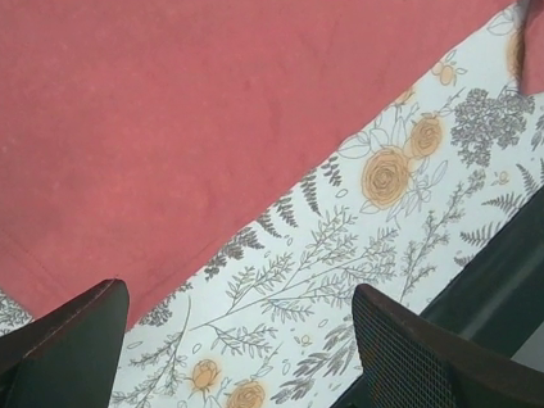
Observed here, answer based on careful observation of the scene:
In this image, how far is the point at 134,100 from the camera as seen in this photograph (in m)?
0.251

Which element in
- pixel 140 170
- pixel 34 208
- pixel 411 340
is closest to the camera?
pixel 411 340

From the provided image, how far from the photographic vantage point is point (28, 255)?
0.240 m

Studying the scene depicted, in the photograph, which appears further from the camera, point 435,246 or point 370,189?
point 435,246

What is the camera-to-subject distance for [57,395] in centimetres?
9.1

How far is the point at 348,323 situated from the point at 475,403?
0.291 metres

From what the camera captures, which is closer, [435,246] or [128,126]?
[128,126]

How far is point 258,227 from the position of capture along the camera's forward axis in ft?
0.992

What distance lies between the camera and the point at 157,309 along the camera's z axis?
281 mm

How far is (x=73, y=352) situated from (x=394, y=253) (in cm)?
28.9

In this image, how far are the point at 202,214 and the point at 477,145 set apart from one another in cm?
21.7

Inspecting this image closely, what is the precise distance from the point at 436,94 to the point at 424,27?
0.146 feet

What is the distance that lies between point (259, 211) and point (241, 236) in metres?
0.019

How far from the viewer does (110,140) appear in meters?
0.249

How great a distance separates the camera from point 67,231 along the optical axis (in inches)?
9.74

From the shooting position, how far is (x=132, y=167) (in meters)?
0.257

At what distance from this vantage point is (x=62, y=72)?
232 mm

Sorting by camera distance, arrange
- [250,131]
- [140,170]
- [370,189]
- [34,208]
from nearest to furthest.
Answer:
[34,208] → [140,170] → [250,131] → [370,189]

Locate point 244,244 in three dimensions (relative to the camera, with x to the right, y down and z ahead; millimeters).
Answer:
(-17, 24, 300)

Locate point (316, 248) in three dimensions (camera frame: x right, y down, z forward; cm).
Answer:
(2.8, 2.9, 32.6)

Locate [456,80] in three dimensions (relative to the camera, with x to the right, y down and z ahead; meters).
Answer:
(0.124, -0.083, 0.353)

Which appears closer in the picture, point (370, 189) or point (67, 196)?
point (67, 196)

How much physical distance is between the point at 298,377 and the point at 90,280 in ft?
0.536
